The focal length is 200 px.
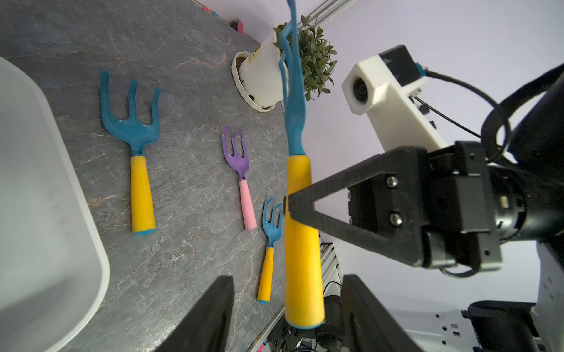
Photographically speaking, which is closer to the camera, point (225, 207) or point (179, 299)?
point (179, 299)

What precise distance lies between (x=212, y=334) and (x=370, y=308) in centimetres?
6.0

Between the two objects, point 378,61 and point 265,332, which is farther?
point 265,332

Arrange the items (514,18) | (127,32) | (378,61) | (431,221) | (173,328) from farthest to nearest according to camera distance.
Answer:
1. (514,18)
2. (127,32)
3. (173,328)
4. (378,61)
5. (431,221)

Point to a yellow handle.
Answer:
(303,258)

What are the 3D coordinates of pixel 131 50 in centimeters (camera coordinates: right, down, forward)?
(-24.9, -18.8, 32.1)

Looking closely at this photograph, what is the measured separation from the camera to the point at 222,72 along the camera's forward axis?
48.7 cm

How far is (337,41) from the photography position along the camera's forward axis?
0.638 meters

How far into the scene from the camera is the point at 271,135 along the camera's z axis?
1.934ft

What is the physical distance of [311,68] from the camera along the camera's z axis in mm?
456

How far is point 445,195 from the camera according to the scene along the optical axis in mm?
95

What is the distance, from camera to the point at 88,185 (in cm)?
24.0

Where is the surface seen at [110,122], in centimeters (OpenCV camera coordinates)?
(-23.5, -6.5, 26.7)

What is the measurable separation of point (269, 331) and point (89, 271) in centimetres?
33.5

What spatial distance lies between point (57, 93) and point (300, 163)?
0.320 m

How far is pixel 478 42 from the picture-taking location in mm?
484

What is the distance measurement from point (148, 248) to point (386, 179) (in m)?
0.309

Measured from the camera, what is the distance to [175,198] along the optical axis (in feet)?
1.047
